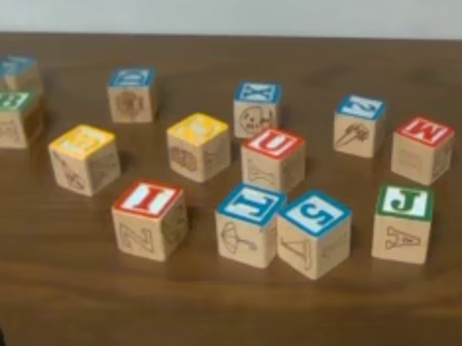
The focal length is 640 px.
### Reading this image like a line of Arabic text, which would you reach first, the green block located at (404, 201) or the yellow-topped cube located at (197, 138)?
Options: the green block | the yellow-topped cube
the green block

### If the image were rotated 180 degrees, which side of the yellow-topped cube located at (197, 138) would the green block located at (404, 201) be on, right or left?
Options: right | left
left

